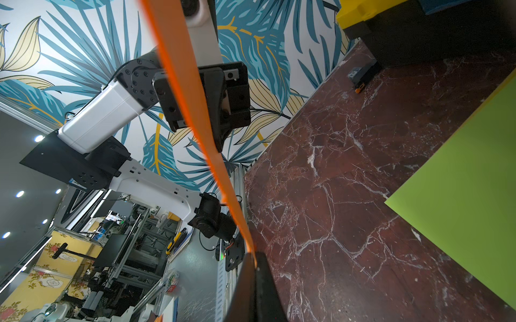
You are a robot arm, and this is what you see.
Query: The lime green document, left of the hand or right of it?
Result: Right
Query: Along the line the hand is pointing, how far ahead of the fingertips does the lime green document lie?
Result: 10.8 cm
